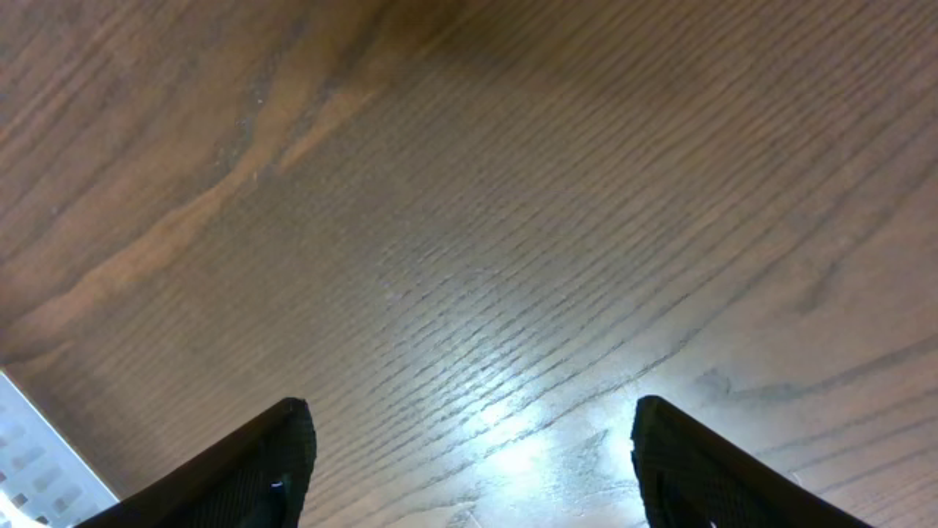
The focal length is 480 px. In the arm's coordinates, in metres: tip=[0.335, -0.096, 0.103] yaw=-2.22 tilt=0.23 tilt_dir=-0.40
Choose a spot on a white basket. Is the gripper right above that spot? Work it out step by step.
White basket: at (53, 492)
Spot straight below the gripper: (481, 287)
Gap right in the image ≈ -0.225 m
Gap up in the image ≈ -0.117 m
Image right, in the arm's axes = (cos(yaw), sin(yaw)) = (cos(-2.22), sin(-2.22)) = (-0.605, -0.797)
Image up, in the arm's axes = (-sin(yaw), cos(yaw)) = (0.797, -0.605)
Move = gap right · image right + gap up · image up = -0.225 · (-0.605, -0.797) + (-0.117) · (0.797, -0.605) = (0.043, 0.250) m
Target = tip + move = (0.335, -0.096) + (0.043, 0.250) = (0.378, 0.154) m
Length of the move = √(0.043² + 0.250²) = 0.254 m
Lined up (within 0.02 m)? 0.254 ≥ 0.02, so no
